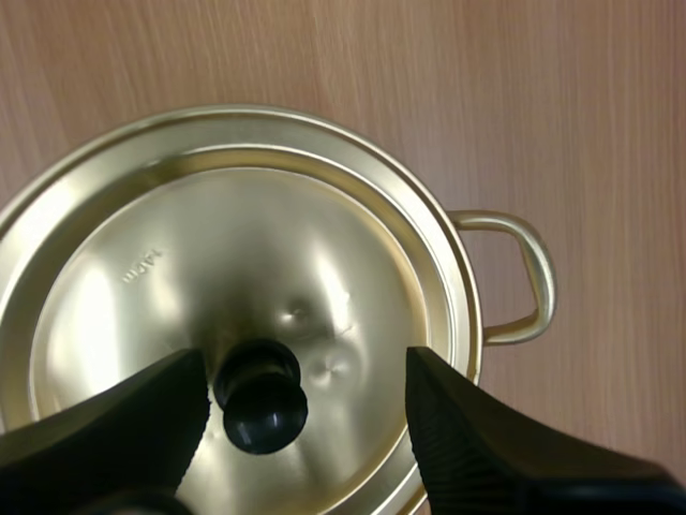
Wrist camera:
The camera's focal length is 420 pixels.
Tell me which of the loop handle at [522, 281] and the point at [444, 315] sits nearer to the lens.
The point at [444, 315].

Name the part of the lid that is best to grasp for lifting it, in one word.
Knob

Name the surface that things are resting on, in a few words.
A light brown wood-grain surface

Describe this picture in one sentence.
A gold-colored metal pot with a lid, a black knob and a side handle sits on a wood-grain surface, with two dark gripper fingers reaching in from the bottom of the view.

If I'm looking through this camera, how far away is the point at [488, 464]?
Its depth is about 2.6 in.

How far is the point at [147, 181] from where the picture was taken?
5.0 in from the camera.

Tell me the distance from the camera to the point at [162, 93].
It's roughly 7.3 in from the lens.

